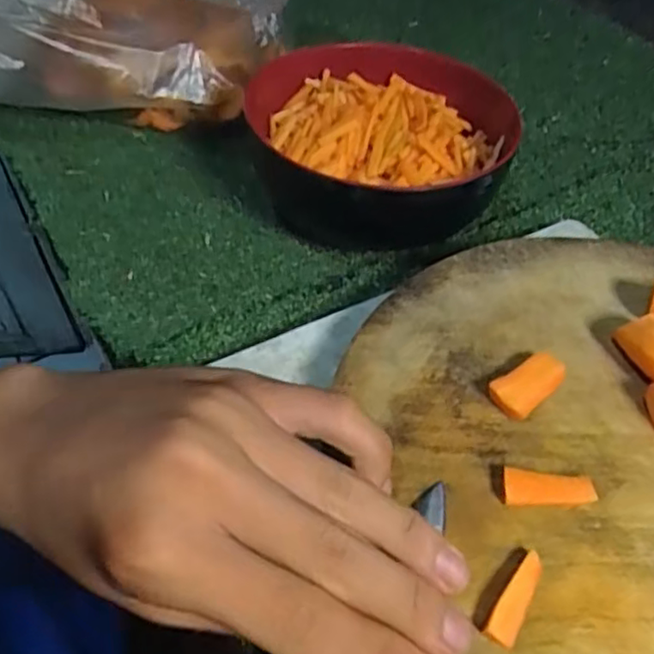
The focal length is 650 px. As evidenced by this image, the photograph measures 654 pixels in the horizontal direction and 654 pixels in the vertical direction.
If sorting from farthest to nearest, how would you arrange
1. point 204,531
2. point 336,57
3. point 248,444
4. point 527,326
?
point 336,57
point 527,326
point 248,444
point 204,531

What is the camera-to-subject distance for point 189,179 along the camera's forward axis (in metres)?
0.387

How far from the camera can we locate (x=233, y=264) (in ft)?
1.120

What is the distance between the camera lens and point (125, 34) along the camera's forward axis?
35.5 cm

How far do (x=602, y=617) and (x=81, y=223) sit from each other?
30.6cm

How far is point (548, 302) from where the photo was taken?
280 mm

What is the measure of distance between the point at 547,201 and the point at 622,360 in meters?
0.154

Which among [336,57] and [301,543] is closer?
[301,543]

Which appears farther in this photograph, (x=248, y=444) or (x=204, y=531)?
(x=248, y=444)

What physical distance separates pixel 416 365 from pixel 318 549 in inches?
4.15

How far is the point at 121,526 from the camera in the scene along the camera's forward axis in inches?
6.07

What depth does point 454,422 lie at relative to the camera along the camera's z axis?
239 millimetres

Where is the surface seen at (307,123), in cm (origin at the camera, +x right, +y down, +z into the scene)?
(-1.1, -11.3, 35.8)

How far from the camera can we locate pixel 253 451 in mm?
175

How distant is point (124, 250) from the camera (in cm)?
34.2

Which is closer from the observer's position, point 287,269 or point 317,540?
point 317,540

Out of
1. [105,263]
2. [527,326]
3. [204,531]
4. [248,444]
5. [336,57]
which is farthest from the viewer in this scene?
[336,57]

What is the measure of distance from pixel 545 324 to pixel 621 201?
0.154 metres

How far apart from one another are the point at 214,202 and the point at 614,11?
414 mm

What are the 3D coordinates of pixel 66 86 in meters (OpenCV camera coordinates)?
(-0.153, -0.141, 0.380)

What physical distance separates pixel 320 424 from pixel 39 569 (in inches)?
14.43

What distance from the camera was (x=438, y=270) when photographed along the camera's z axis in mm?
292

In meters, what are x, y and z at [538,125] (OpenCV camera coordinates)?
(0.145, -0.138, 0.438)
